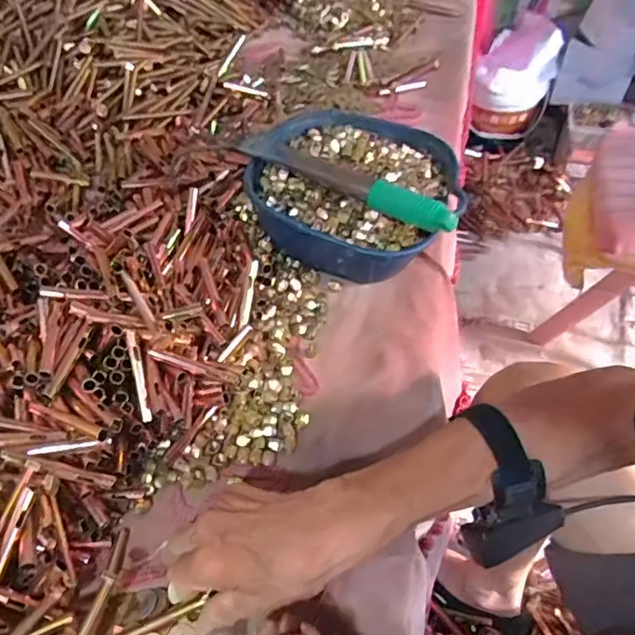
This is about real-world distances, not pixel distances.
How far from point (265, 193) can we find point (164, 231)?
0.387 ft

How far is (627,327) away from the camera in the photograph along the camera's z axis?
1166mm

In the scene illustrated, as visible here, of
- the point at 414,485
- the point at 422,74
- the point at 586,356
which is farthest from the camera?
the point at 586,356

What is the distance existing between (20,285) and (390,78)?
64.4cm

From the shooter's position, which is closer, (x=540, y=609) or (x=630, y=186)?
(x=540, y=609)

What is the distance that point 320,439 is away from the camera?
0.491 m

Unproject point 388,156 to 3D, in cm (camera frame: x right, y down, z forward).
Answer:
(7.5, -17.4, 63.5)

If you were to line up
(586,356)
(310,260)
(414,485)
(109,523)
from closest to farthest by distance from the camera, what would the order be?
1. (414,485)
2. (109,523)
3. (310,260)
4. (586,356)

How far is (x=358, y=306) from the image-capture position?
59.7 cm

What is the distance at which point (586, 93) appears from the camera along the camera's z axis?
160.4cm

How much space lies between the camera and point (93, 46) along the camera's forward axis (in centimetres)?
82.8

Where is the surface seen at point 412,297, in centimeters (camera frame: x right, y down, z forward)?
(10.0, -1.9, 60.7)

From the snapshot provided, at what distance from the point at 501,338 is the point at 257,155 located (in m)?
0.760

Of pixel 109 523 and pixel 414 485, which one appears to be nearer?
pixel 414 485

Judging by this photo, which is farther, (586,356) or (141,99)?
(586,356)

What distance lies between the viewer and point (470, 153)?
1570mm

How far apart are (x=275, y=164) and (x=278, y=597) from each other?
0.441m

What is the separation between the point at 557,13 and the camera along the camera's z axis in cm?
159.6

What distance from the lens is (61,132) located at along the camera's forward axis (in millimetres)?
757

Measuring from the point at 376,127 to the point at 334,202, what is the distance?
0.534 feet

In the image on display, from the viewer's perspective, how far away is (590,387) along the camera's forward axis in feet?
1.311

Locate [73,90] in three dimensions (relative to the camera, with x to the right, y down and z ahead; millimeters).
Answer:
(-351, -319, 789)

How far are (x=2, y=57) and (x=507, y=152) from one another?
4.020 ft
